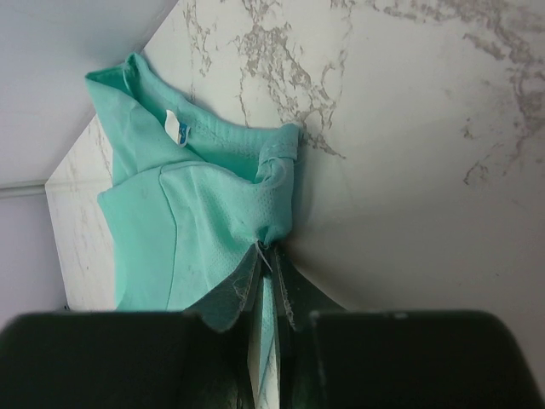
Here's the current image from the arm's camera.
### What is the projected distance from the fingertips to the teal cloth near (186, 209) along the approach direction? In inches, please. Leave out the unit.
1.9

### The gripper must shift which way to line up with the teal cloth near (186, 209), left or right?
left

